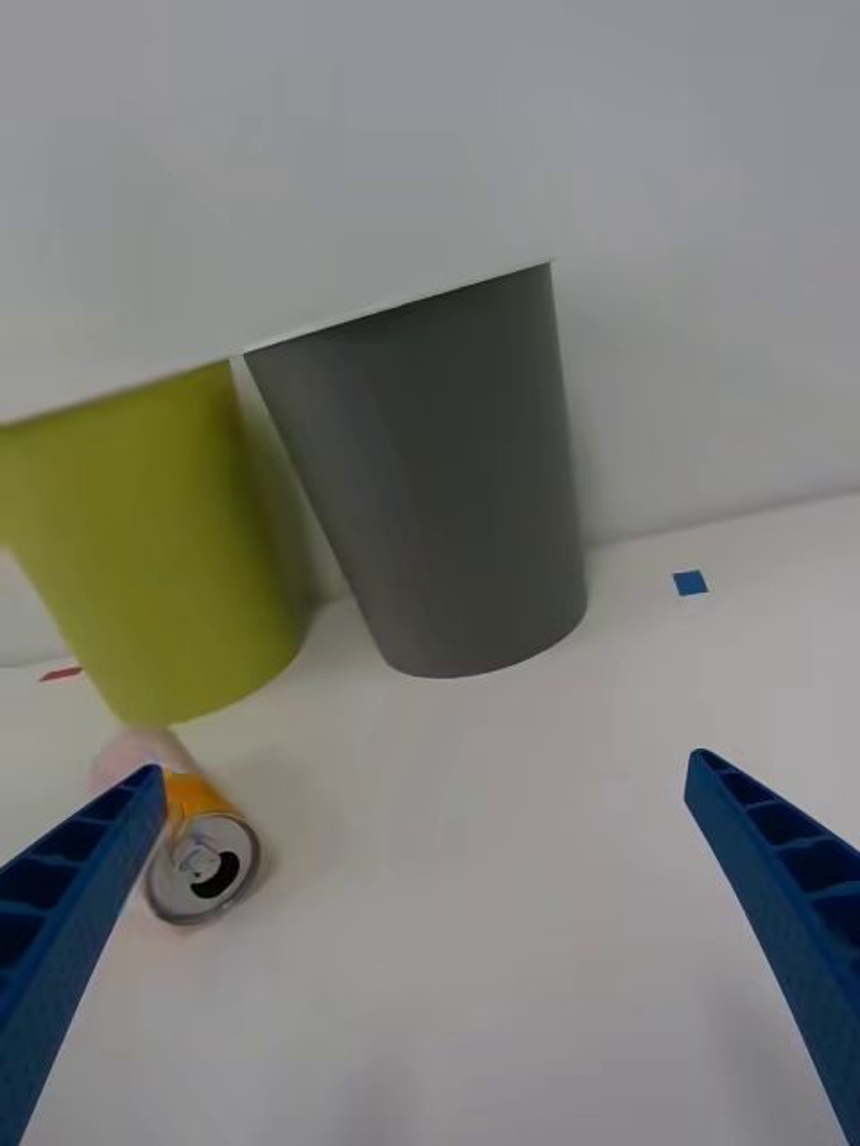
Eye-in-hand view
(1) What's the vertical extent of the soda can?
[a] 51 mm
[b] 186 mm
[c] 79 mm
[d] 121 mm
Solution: a
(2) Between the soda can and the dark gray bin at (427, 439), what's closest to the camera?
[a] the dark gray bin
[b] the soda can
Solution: b
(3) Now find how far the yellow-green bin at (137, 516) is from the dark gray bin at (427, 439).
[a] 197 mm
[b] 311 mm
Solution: a
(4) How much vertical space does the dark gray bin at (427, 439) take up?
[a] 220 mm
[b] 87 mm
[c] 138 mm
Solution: a
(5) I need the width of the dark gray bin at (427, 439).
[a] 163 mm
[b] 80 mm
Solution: a
